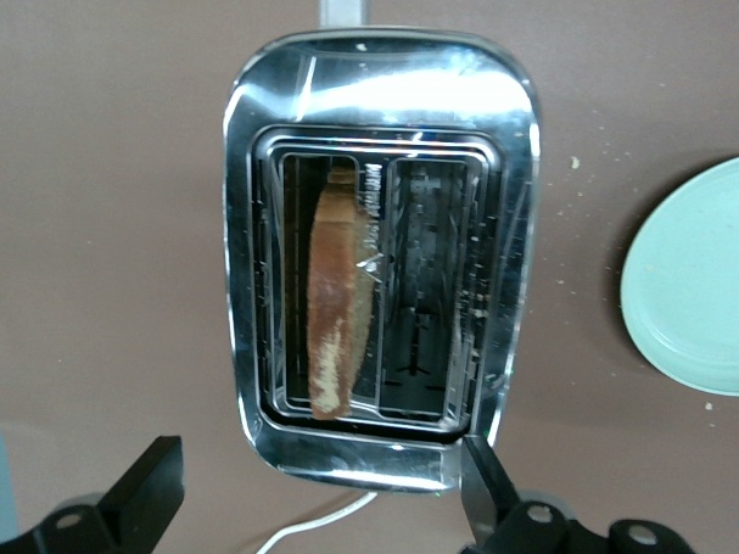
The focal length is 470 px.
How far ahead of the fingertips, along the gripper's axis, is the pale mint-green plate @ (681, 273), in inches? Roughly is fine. Around 9 in forward.
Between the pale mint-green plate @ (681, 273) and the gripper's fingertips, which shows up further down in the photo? The gripper's fingertips are further down in the photo.
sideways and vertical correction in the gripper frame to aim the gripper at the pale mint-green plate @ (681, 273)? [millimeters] Shift 276 mm to the right and 38 mm up.
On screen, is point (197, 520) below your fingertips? Yes.
